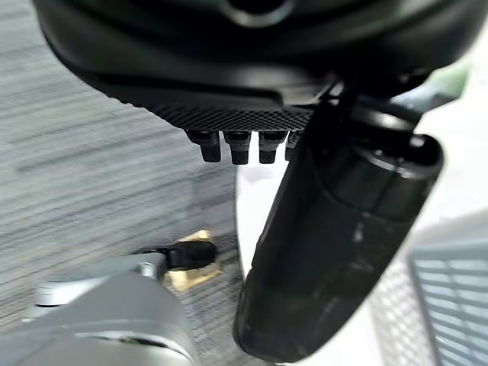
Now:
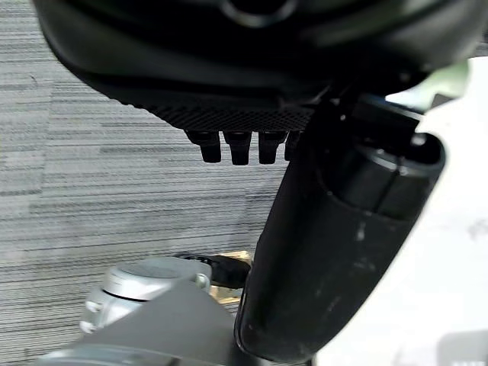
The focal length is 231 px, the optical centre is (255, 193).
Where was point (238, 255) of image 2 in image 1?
[197, 236]
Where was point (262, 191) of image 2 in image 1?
[202, 169]
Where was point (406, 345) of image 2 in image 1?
hidden
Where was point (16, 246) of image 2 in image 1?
out of view
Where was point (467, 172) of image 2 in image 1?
hidden
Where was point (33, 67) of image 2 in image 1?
out of view
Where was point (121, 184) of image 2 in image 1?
[51, 200]
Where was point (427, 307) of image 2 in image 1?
hidden
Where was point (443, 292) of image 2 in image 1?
hidden
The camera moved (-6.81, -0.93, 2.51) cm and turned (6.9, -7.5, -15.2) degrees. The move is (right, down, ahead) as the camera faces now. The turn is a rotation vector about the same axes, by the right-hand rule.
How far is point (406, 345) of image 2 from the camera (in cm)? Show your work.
Same point in image 1: hidden, so can't triangulate
Depth ≈ 21.1 cm
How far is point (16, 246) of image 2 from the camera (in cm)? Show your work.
Same point in image 1: out of view, so can't triangulate
Depth ≈ 51.8 cm
